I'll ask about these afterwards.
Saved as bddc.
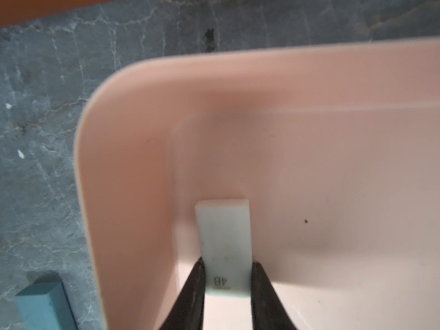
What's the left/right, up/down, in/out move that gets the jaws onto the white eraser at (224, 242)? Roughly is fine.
0.00 meters left, 0.02 meters up and 0.00 meters back from the fingertips.
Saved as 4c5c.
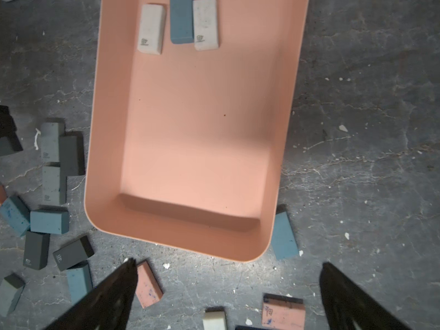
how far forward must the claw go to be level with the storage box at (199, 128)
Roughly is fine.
Roughly 0.14 meters.
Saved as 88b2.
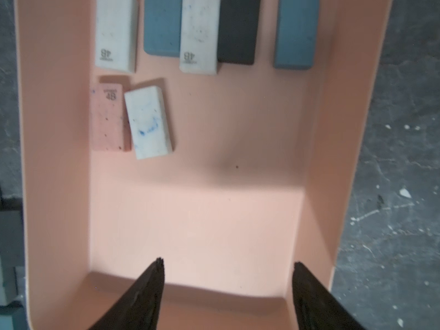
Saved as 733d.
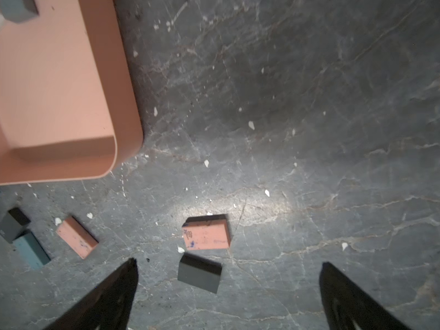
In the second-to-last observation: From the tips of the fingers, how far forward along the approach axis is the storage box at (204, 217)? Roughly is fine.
0.05 meters or so.
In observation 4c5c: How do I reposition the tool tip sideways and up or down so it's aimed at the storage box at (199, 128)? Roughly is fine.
The offset is 0.04 meters left and 0.03 meters up.
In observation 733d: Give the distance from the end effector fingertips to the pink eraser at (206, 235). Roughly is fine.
It's 0.09 meters.
